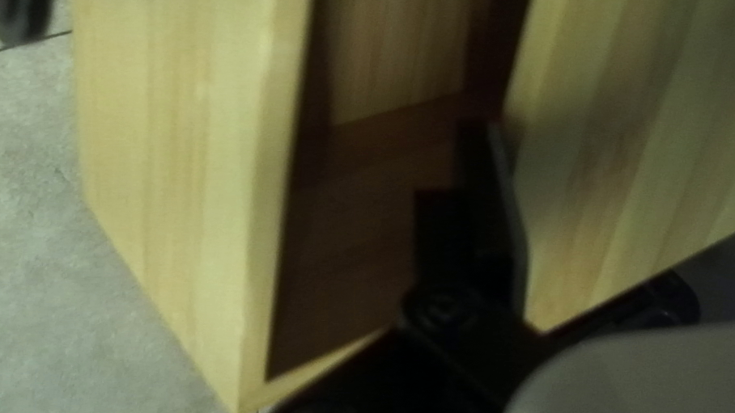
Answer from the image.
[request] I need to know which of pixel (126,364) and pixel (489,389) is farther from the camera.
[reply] Pixel (126,364).
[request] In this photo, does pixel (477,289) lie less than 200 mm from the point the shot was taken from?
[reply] Yes.
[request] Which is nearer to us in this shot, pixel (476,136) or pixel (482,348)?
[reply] Pixel (482,348).
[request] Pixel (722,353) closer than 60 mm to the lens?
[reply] No.
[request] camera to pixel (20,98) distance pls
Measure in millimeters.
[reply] Approx. 285 mm.
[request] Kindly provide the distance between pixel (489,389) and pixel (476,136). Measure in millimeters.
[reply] Approx. 49 mm.
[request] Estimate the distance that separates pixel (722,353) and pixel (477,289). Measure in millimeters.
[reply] Approx. 39 mm.
